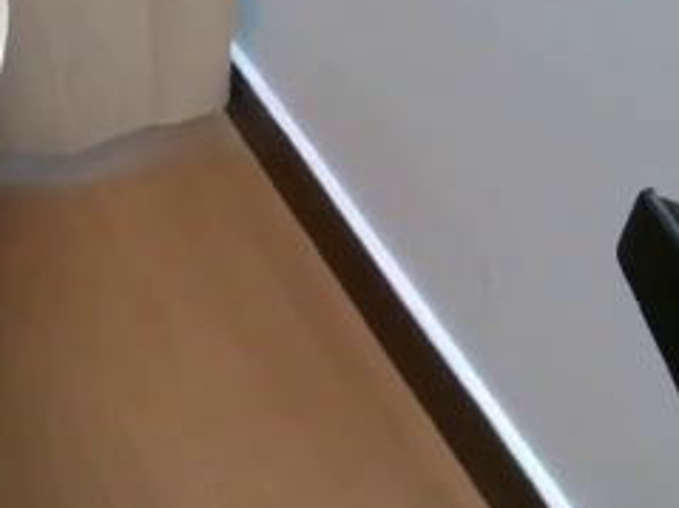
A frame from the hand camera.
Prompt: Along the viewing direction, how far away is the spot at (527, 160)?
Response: 686 millimeters.

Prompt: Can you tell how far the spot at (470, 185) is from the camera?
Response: 756 millimeters.

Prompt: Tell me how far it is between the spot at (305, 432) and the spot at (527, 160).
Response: 356 millimeters.

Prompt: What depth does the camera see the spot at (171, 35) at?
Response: 979 millimeters.

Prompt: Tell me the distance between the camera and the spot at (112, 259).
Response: 985 millimeters.

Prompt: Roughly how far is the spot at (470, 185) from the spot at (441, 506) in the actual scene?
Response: 305 millimeters.

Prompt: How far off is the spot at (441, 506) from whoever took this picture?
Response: 861 millimeters.

